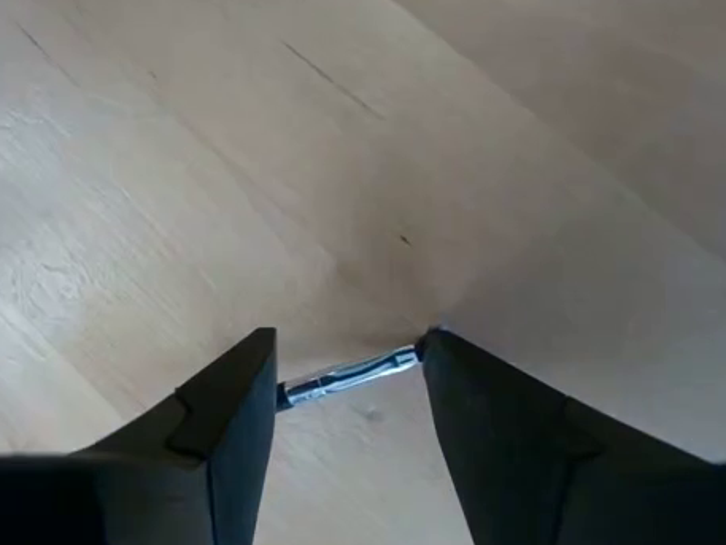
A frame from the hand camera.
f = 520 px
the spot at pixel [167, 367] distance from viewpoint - 143 mm
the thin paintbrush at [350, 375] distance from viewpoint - 122 mm
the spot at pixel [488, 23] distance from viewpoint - 88 mm
